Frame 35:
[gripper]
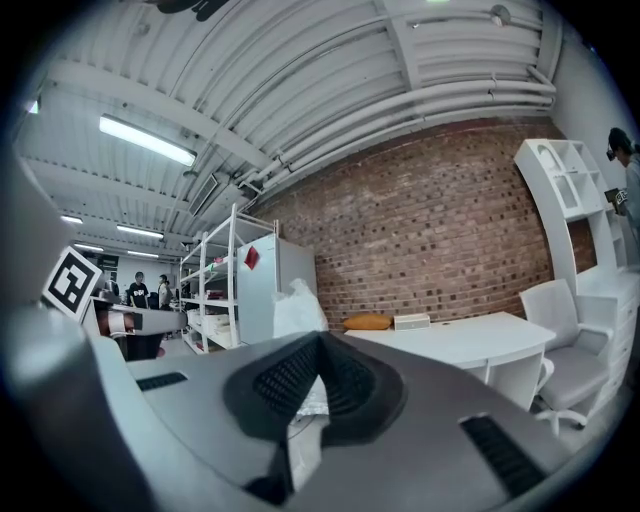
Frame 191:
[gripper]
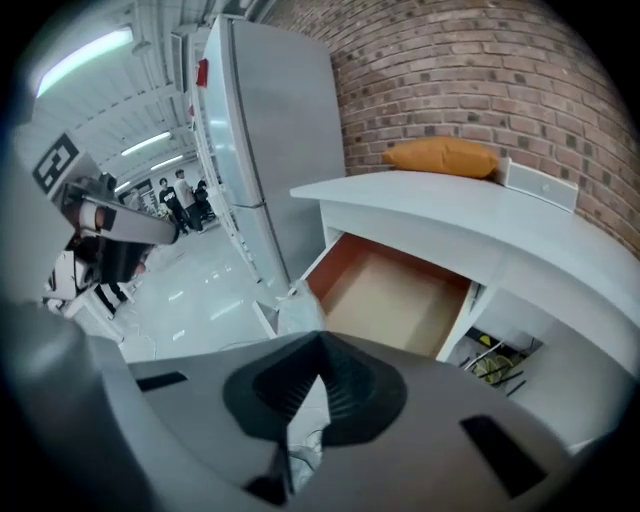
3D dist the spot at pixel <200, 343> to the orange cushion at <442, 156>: 1.7 meters.
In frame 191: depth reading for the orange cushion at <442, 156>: 0.3 meters.
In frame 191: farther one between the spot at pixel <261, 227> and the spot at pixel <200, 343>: The spot at pixel <200, 343>.
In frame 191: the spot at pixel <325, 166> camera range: 0.7 meters.
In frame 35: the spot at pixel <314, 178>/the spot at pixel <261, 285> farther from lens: The spot at pixel <314, 178>.
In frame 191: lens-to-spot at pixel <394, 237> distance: 0.2 meters.
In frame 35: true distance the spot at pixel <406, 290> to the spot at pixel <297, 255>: 1.0 meters.
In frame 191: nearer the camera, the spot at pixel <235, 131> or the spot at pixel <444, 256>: The spot at pixel <444, 256>.
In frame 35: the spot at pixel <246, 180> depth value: 1.8 meters.
